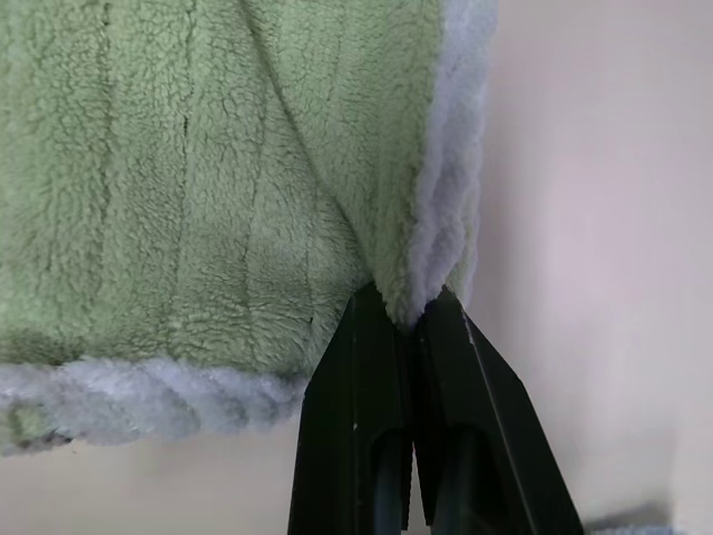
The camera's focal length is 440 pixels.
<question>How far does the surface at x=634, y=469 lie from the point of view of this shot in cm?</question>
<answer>about 16.6 cm</answer>
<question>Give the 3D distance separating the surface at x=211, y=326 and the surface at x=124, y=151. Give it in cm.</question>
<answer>about 3.7 cm</answer>
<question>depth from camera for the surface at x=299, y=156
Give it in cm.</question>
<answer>about 9.1 cm</answer>
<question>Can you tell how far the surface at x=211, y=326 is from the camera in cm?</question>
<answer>about 8.5 cm</answer>
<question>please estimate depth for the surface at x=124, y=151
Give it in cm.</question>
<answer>about 8.2 cm</answer>
